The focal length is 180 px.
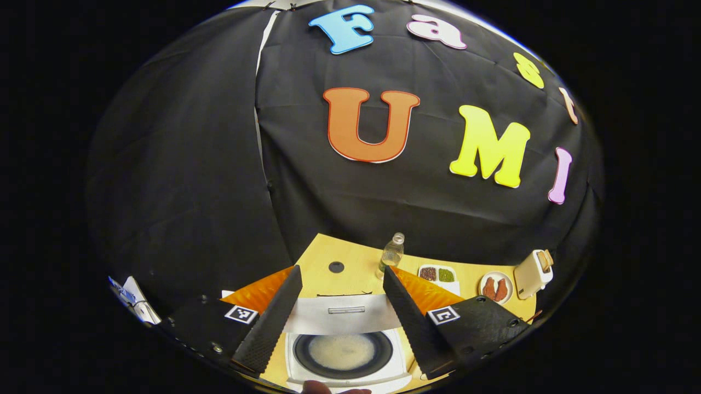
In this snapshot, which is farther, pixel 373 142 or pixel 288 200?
pixel 288 200

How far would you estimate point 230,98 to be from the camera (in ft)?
1.270

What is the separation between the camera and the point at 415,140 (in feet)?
1.667

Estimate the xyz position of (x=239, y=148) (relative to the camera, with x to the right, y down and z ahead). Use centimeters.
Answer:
(-40.0, -21.4, 51.2)

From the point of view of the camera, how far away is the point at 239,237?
62.3cm

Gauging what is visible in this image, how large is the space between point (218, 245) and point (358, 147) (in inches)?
27.47

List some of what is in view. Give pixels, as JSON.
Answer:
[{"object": "open pot", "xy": [343, 353]}]

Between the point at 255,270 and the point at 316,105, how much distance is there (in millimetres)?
893

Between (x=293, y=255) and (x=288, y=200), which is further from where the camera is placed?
(x=293, y=255)

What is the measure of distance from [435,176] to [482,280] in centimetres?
48.7

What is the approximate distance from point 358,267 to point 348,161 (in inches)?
16.39

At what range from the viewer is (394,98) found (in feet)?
1.473

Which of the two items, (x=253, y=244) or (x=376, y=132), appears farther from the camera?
(x=253, y=244)

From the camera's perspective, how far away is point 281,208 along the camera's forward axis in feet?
2.494

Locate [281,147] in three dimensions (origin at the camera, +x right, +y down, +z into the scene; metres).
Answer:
(-0.258, -0.227, 0.599)

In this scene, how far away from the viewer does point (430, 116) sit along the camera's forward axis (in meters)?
0.452

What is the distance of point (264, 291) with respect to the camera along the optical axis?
9.7 centimetres

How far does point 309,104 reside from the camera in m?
0.509
